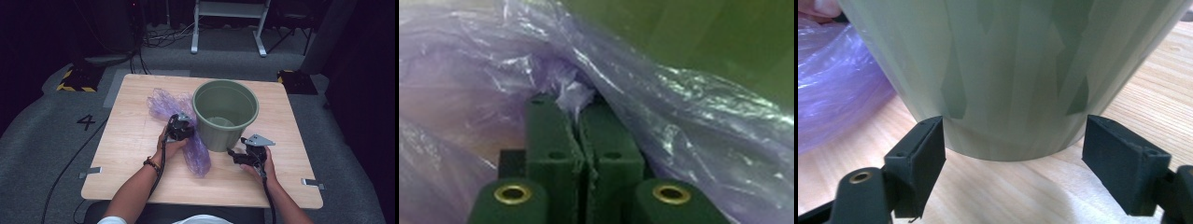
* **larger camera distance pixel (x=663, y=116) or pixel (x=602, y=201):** Pixel (x=663, y=116)
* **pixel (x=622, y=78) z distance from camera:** 0.108 m
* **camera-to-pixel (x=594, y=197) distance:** 0.086 m
